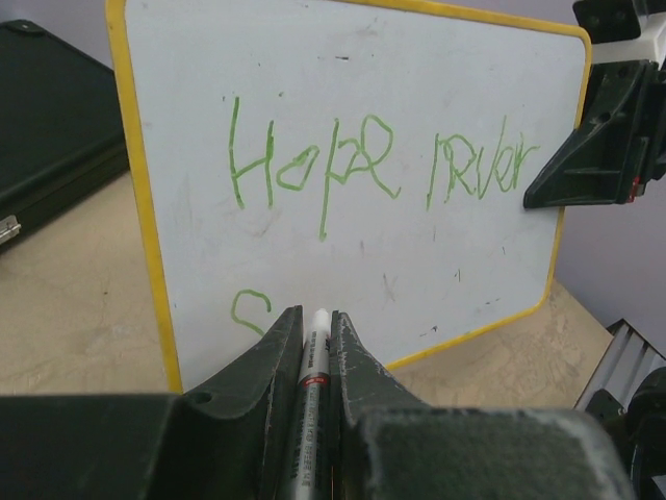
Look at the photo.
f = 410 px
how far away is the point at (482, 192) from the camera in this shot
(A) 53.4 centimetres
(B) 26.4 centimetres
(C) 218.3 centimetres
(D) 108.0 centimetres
B

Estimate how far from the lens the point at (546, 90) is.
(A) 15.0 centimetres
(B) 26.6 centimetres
B

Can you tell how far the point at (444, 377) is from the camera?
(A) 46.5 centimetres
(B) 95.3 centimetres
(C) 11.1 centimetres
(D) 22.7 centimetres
A

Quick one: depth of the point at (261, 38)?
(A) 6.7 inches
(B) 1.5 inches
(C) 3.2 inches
A

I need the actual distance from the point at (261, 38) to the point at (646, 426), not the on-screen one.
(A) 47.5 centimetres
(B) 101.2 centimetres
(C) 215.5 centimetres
A

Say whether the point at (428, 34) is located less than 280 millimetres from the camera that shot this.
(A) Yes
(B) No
A

